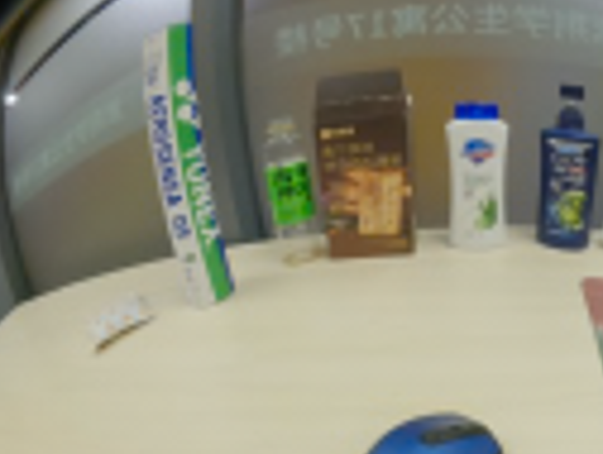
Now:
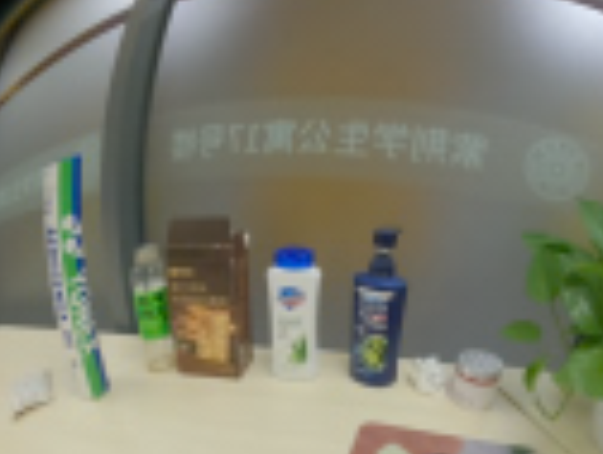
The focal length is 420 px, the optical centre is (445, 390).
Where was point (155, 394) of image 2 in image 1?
[307, 281]
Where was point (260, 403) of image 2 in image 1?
[453, 271]
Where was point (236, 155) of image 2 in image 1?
[361, 41]
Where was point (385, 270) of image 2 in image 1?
[575, 122]
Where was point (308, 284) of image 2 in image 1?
[497, 136]
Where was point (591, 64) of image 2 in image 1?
out of view
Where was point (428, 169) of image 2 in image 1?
[573, 47]
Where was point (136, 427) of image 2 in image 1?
[293, 313]
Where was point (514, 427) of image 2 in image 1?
out of view
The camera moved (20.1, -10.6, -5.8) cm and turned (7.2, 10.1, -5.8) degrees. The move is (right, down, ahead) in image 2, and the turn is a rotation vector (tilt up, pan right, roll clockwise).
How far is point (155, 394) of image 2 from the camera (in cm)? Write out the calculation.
In image 1: (307, 281)
Lens distortion: too large to triangulate
Estimated depth: about 53.6 cm
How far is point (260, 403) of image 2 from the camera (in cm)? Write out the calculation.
In image 1: (453, 271)
Lens distortion: too large to triangulate
Estimated depth: about 56.9 cm
